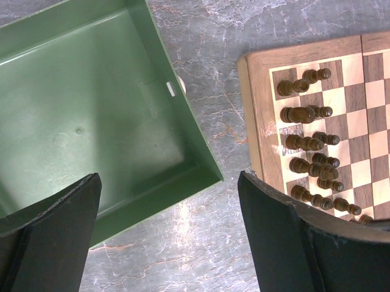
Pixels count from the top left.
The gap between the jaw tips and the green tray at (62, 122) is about 0.16 m.
